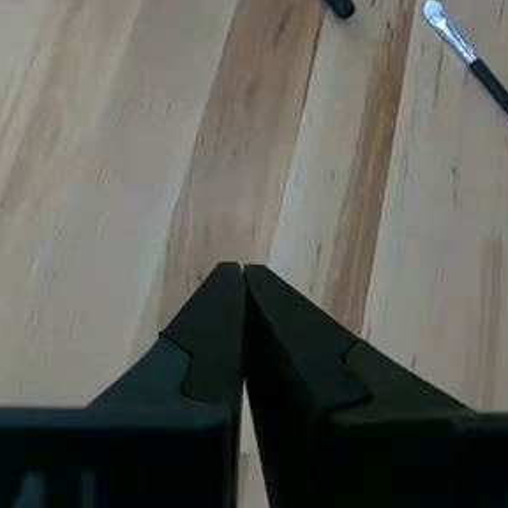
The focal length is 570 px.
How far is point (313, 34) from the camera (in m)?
0.279
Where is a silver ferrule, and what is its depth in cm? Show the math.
Location: (434, 13)
Endpoints: (426, 3), (475, 61)
Apparent size = √((475 - 426)² + (61 - 3)²) = 76 px
Actual size ≈ 3.9 cm
Distance = focal length × actual size / apparent size = 570 × 3.9 / 76 = 29.2 cm
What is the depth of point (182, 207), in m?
0.243
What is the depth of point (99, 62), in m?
0.262
